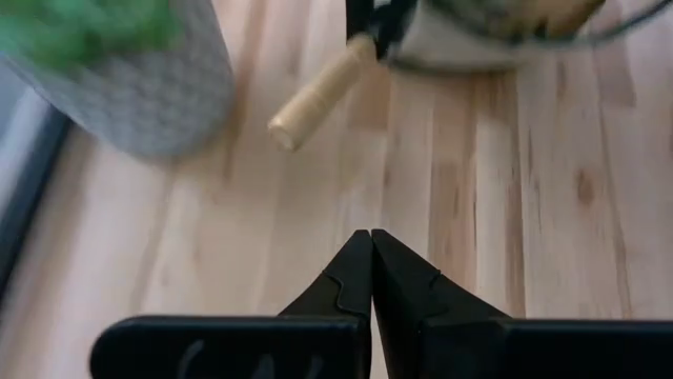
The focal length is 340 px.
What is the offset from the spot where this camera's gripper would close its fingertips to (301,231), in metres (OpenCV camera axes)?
(-0.042, 0.014, 0.179)

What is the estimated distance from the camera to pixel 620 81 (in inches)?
14.41

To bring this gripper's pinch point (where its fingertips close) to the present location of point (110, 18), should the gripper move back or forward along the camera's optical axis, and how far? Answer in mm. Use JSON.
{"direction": "forward", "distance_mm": 53}

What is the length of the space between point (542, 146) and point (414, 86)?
0.139 meters

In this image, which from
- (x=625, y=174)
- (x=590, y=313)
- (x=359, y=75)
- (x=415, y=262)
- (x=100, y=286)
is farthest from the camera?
(x=625, y=174)

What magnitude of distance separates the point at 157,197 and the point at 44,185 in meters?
0.089

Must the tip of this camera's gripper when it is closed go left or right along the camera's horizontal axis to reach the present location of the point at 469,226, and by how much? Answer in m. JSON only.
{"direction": "right", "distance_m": 0.107}

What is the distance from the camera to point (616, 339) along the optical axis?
35 mm

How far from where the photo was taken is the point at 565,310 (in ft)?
0.948

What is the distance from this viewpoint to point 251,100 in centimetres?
31.9

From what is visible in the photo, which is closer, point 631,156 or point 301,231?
point 301,231

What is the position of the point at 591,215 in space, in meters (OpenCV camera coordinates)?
(0.238, 0.022, 0.317)

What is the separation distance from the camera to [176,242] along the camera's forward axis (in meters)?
0.276

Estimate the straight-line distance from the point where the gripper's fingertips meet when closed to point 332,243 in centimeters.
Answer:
18.0

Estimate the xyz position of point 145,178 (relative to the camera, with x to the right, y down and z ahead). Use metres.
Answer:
(-0.164, -0.012, 0.289)

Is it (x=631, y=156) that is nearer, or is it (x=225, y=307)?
(x=225, y=307)

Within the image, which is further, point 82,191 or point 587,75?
point 587,75

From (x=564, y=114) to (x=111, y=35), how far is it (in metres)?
0.389

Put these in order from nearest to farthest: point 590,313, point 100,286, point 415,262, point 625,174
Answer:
point 415,262, point 100,286, point 590,313, point 625,174

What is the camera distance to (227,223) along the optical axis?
284 millimetres

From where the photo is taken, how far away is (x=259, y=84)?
1.065 feet

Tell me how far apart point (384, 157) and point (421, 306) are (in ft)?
0.853

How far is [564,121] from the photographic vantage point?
1.131 feet

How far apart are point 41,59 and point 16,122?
0.180 m

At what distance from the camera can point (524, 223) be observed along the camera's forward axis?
0.309 m

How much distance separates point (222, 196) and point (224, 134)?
58 mm

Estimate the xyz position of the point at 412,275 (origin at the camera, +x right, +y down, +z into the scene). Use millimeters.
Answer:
(16, 18, 74)
